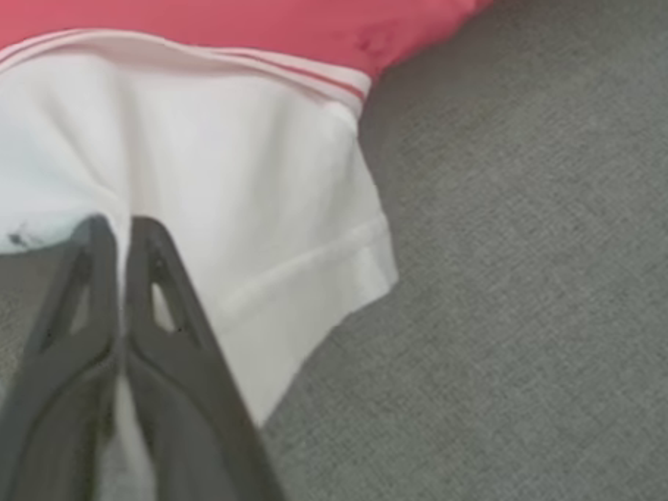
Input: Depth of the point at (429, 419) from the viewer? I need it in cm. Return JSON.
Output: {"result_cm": 22.1}
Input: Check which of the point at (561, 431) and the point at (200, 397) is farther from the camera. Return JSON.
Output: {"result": "point at (561, 431)"}
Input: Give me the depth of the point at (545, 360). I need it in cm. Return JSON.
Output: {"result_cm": 23.7}
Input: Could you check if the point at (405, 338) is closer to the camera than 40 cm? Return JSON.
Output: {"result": true}
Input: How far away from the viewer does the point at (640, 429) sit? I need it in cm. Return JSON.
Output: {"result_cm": 23.6}
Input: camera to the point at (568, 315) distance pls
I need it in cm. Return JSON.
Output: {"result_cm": 24.5}
